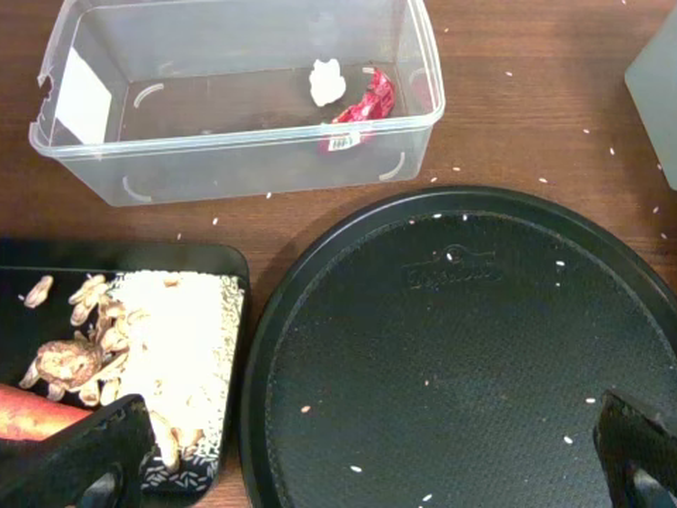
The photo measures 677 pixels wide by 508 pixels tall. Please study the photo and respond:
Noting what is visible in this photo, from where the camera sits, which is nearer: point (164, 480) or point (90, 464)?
point (90, 464)

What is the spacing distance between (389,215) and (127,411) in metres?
0.335

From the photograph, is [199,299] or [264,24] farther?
[264,24]

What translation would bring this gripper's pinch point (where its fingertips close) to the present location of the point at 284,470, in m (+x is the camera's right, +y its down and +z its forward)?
(-0.046, 0.122, 0.238)

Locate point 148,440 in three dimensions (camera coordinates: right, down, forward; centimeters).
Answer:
(-3.9, 3.9, 9.9)

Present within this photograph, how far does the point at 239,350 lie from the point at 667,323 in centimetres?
35.3

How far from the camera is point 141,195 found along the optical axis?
41.8 centimetres

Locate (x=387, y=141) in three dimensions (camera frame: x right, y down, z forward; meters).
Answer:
(0.040, -0.090, 0.366)

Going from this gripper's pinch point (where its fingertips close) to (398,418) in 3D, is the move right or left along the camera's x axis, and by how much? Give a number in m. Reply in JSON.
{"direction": "right", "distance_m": 0.039}

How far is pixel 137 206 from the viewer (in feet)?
1.444

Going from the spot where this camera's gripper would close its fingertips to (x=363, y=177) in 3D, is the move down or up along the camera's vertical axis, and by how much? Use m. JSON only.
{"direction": "up", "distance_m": 0.104}

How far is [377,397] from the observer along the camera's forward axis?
0.352 metres

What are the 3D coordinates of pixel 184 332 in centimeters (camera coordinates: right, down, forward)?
(-12.2, 6.3, 37.7)

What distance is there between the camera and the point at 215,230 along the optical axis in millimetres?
424

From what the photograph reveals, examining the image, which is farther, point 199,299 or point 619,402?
point 199,299

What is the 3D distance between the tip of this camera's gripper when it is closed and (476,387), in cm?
28.3

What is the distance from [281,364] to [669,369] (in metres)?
0.311

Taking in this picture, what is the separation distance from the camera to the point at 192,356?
0.368 m

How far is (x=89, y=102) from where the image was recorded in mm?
431

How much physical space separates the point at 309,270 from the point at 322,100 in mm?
187

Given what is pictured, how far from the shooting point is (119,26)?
0.461m

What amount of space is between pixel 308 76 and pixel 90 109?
21.3 centimetres

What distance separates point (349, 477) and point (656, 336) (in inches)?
10.77

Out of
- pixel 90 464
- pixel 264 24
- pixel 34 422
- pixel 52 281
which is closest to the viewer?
pixel 90 464

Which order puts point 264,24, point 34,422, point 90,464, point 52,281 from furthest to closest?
1. point 264,24
2. point 52,281
3. point 34,422
4. point 90,464

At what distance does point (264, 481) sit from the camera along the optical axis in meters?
0.322

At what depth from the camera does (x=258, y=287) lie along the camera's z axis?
15.72 inches
